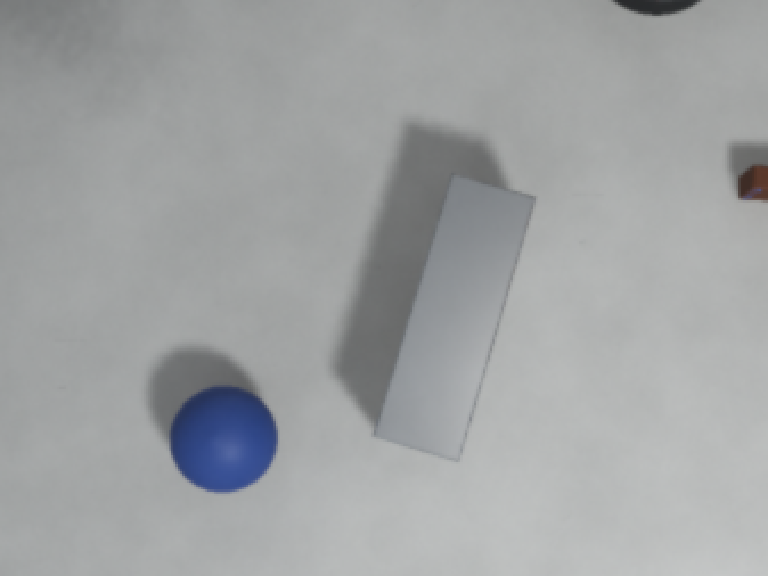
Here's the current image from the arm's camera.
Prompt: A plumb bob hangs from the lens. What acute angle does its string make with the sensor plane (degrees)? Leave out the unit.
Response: 81

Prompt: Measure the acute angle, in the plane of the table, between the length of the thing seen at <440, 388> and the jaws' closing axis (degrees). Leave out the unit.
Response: 73

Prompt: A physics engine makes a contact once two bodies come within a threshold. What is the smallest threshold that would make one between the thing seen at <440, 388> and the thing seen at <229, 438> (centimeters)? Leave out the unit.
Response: 4.0

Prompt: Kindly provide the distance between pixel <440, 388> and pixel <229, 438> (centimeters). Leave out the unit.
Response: 8.3

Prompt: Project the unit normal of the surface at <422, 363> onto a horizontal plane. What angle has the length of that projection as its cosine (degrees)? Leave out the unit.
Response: 90

